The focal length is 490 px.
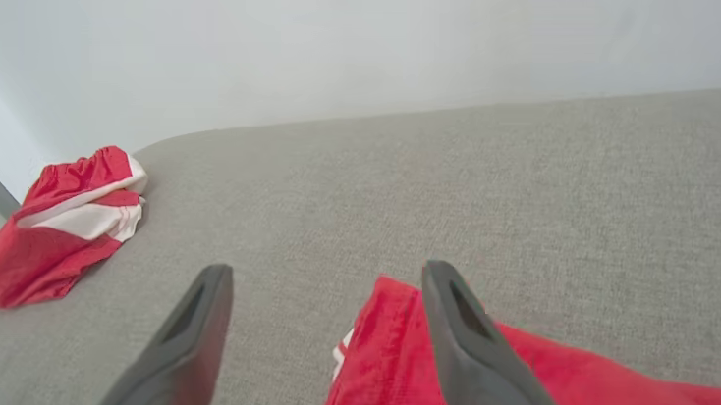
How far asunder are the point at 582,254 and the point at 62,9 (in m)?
0.849

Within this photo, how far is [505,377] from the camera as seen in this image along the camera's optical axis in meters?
0.076

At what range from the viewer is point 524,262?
0.229 metres

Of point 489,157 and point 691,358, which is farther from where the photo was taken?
point 489,157

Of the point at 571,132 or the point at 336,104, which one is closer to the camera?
the point at 571,132

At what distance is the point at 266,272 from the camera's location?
11.17 inches

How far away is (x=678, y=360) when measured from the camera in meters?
0.169

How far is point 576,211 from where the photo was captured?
0.248 m

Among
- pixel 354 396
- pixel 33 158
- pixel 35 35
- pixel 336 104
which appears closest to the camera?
pixel 354 396

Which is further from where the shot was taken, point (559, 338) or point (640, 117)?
point (640, 117)

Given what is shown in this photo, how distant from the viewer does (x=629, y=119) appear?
0.311 m

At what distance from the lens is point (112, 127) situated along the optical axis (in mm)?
888

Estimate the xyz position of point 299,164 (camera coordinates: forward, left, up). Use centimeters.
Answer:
(39.7, 5.0, 3.1)

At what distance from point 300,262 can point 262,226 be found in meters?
0.059

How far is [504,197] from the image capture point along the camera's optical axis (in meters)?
0.274

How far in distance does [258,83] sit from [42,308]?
1.386ft

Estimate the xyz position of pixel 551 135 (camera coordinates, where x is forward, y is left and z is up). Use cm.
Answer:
(32.0, -12.4, 4.3)

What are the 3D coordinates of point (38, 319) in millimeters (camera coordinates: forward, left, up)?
(339, 242, -87)

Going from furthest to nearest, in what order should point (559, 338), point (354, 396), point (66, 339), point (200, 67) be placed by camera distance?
point (200, 67), point (66, 339), point (559, 338), point (354, 396)

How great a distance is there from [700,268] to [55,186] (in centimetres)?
56.0

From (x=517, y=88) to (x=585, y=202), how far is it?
1.010 ft

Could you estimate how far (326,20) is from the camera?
58.1 cm

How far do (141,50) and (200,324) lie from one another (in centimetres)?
76.2
